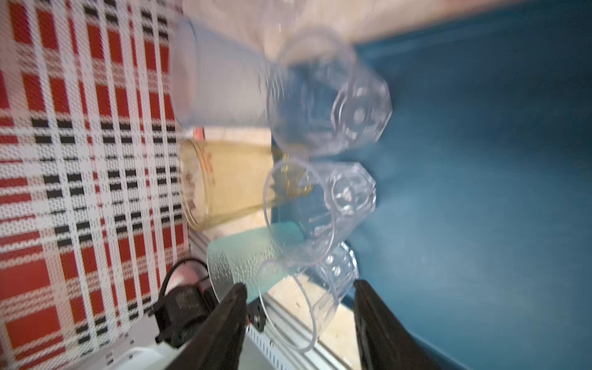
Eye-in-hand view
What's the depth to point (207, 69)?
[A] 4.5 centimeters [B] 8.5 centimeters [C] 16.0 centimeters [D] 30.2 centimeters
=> C
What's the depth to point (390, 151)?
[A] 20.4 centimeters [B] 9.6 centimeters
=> A
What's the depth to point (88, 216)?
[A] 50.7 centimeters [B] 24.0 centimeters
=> A
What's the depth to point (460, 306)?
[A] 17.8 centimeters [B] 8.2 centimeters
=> A
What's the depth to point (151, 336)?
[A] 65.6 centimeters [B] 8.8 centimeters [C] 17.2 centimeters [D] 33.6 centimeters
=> D
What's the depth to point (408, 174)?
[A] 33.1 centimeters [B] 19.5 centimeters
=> B
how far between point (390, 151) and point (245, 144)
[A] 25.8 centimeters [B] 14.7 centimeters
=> B
